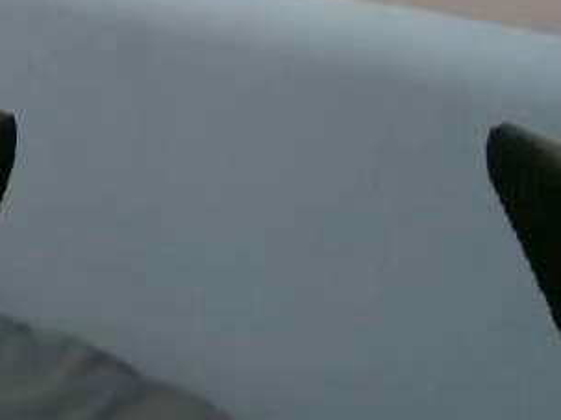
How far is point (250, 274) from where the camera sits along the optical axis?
2.281ft

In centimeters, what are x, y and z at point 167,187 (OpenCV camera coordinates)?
(-13.4, -2.0, 69.5)

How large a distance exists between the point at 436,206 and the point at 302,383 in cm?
21.9

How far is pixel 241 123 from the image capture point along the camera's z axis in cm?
65.2

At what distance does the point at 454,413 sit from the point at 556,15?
0.338 metres

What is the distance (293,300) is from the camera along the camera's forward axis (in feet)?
2.260

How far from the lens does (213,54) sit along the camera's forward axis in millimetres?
641

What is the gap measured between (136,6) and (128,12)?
0.033ft

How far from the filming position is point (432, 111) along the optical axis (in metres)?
0.605

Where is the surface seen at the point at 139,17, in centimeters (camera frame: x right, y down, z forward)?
(-15.9, -16.3, 65.1)

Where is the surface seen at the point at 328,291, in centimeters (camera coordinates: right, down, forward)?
(4.9, 6.5, 67.5)

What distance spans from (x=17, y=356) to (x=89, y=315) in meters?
0.114

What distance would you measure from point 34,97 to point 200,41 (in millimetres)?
233

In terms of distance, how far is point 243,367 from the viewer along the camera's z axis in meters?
0.729

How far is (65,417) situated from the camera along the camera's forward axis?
624 millimetres

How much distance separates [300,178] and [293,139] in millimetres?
33

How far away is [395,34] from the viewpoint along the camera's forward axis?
610mm

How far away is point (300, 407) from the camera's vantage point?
2.366 feet
